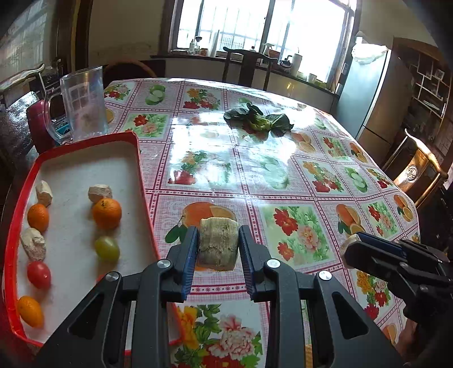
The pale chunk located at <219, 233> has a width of 2.5 centimeters.
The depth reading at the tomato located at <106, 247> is 13.4 centimeters.
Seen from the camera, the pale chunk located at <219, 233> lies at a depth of 10.8 centimeters.
